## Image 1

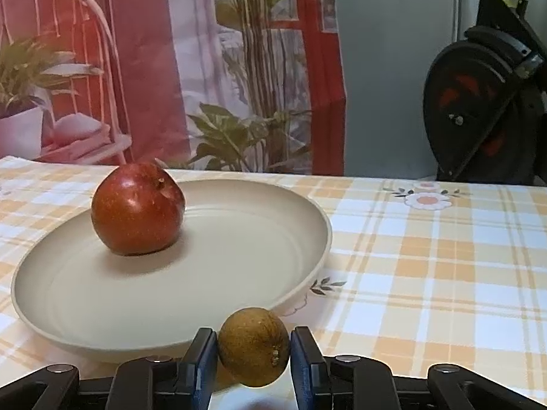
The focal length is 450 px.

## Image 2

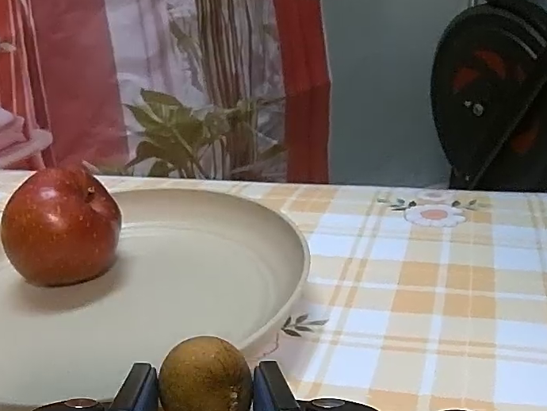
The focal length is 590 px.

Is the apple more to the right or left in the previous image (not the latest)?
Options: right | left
left
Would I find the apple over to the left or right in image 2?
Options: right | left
left
